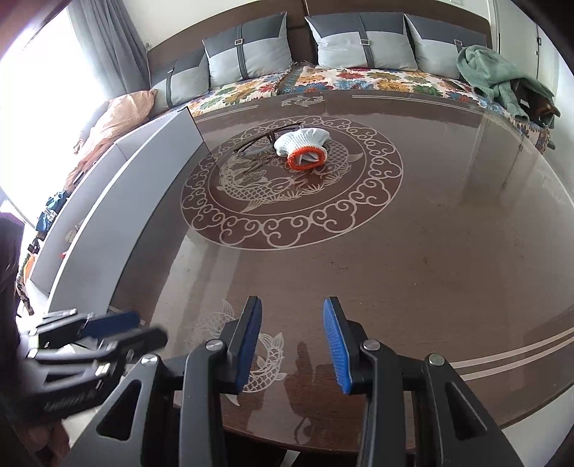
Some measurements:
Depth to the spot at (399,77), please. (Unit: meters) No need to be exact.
~0.72 meters
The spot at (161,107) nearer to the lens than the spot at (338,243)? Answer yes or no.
no
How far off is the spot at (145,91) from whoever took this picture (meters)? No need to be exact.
~1.08 meters
